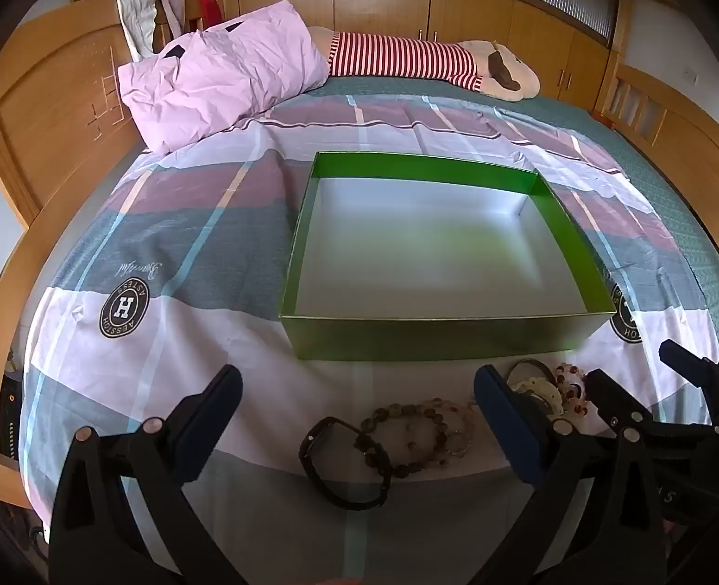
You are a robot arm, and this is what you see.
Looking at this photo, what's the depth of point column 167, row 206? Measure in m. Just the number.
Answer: 0.346
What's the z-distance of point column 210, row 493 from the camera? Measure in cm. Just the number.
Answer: 15.6
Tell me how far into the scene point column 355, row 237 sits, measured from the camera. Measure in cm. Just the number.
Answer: 30.6
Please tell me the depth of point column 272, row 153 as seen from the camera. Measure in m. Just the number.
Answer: 0.386
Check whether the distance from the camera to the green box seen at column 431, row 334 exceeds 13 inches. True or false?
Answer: False
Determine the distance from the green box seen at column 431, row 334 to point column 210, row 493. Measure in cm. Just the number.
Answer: 20.7
